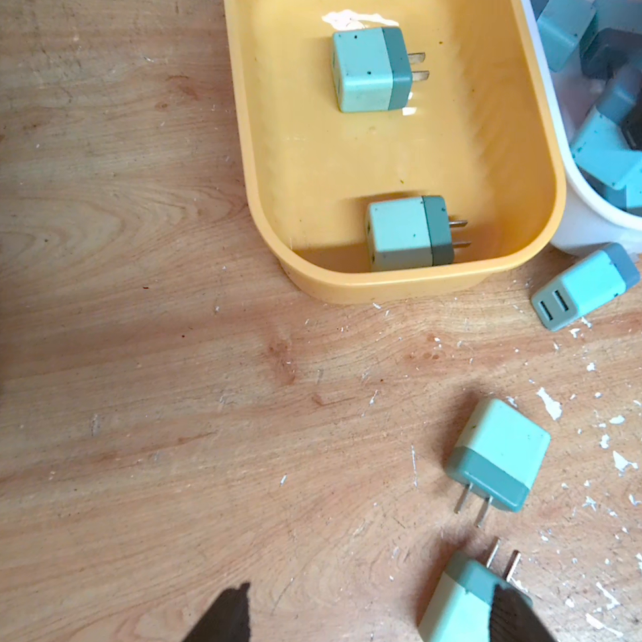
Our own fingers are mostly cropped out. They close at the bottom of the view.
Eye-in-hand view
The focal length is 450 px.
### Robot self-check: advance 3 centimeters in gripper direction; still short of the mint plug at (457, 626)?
yes

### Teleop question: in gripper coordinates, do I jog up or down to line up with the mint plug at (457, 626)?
In gripper coordinates, the vertical direction toward the mint plug at (457, 626) is down.

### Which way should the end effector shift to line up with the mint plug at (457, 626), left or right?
The mint plug at (457, 626) is positioned to the gripper's right.

